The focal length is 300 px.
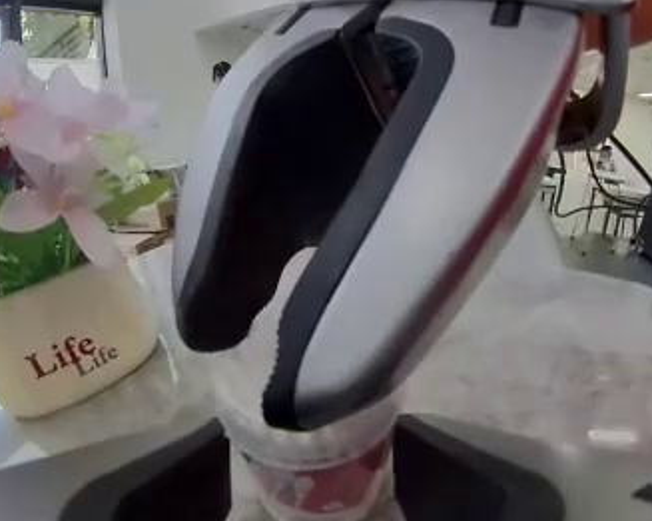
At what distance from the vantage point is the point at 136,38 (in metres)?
2.07

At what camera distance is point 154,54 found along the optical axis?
7.543 feet

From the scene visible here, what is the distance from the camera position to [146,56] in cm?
222.8

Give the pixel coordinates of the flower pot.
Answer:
(50, 340)

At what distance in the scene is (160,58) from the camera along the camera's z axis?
237.4cm

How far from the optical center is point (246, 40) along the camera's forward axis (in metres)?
3.50

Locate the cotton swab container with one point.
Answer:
(322, 472)

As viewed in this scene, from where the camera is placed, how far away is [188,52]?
8.781ft
